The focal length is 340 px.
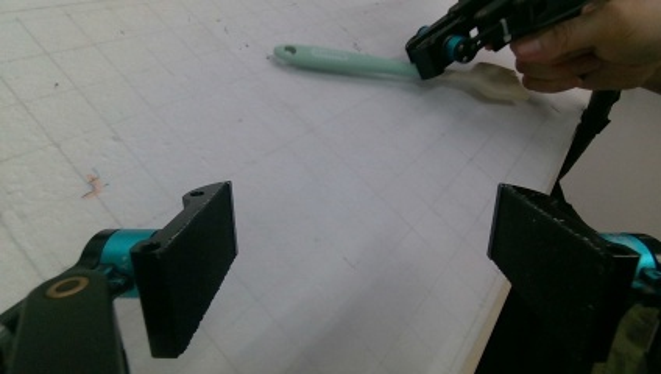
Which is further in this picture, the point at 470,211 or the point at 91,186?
the point at 470,211

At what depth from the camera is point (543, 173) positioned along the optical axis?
0.238 metres

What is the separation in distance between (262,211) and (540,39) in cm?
21.5

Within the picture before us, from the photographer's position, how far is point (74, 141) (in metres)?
0.129

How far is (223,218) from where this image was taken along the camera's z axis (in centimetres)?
9.2

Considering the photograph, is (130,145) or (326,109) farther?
(326,109)

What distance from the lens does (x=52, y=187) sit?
0.384 feet

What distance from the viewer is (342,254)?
0.471ft

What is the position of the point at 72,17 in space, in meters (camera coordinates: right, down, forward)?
(-0.126, -0.082, 0.164)

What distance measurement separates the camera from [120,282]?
68mm

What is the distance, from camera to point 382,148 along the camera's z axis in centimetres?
19.1

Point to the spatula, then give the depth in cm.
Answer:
(343, 61), 21.3 cm

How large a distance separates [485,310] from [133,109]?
0.597ft

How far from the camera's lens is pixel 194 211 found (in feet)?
0.256

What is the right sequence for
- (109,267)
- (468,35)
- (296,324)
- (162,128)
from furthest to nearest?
(468,35) > (162,128) > (296,324) > (109,267)

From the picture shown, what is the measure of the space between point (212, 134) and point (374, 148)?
86mm

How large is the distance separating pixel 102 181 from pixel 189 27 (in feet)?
0.364

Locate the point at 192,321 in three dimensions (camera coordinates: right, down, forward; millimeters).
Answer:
(-29, 29, 72)
